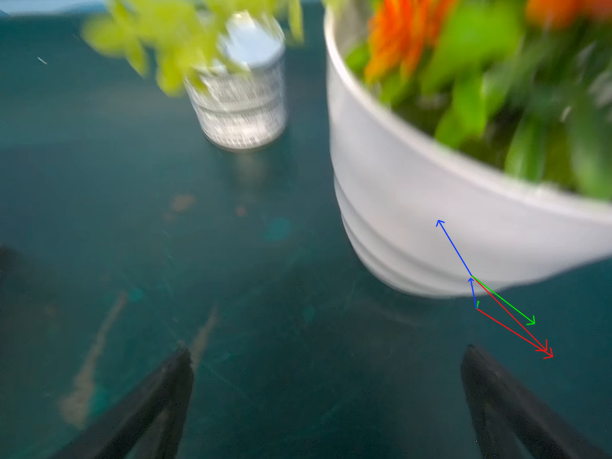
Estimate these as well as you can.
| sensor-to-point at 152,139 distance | 9 inches |
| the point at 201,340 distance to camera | 6 inches |
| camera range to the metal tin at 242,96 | 7 inches |
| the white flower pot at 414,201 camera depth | 3 inches |
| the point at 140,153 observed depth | 8 inches |
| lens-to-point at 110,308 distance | 6 inches |
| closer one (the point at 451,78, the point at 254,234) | the point at 451,78 |
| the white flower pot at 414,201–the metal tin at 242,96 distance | 6 inches |
